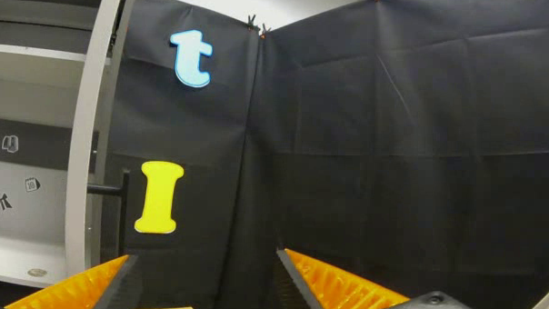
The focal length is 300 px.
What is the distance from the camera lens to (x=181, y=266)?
105.8 centimetres

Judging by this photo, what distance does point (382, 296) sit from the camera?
0.097 meters

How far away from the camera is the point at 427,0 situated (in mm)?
740

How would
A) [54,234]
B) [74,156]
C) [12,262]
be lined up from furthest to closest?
[54,234] > [12,262] > [74,156]

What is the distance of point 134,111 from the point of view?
0.932m

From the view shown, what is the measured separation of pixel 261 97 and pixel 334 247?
0.753 metres

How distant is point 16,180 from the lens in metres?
0.512

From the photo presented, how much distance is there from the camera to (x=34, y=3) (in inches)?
14.62

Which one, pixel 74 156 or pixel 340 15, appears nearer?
pixel 74 156

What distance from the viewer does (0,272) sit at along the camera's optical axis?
29.7cm

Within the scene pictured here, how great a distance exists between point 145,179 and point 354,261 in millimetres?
771

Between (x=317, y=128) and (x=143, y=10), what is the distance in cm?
87.4

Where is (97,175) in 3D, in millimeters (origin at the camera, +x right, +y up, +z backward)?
(-257, -42, -371)

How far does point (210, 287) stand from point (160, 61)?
1.108m

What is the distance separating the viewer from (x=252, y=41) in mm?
1314

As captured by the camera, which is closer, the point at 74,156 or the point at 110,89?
the point at 74,156

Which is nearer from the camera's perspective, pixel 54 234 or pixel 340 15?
pixel 54 234

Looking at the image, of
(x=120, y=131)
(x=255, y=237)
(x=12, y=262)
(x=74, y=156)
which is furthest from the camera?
(x=255, y=237)

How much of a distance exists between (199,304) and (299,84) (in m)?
1.139

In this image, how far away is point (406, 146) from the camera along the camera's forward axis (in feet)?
2.536

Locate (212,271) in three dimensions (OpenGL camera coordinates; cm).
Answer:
(-23.8, -57.9, -115.2)

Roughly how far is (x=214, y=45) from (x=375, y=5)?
71.0 centimetres

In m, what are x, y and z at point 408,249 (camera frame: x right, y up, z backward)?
(0.392, -0.304, -0.727)
